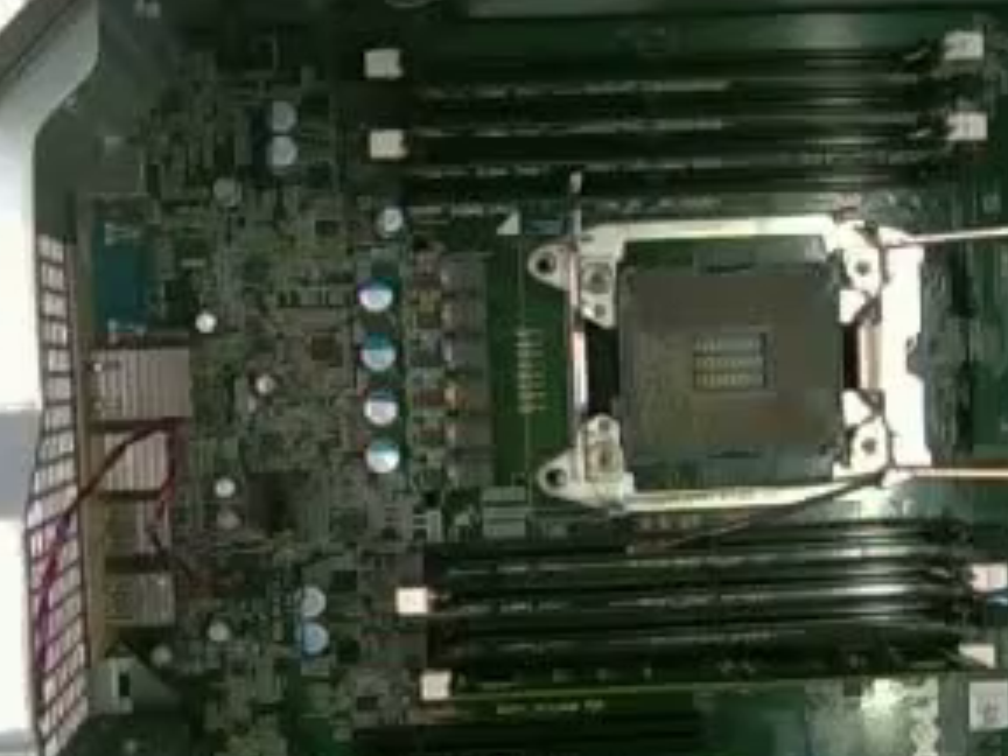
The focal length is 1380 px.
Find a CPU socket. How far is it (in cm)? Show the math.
Location: (743, 351)
Opposite edges: (844, 222), (853, 477)
Size in the image = sqrt((853 - 844)^2 + (477 - 222)^2) = 255 px
True size: about 6.7 cm
Depth = focal length * true size / size in the image = 1380 * 6.7 / 255 = 36.3 cm
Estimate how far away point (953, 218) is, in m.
0.36
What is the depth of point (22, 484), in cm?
21.3
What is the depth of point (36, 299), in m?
0.22
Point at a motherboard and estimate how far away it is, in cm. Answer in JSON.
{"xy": [698, 432], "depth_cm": 36.1}
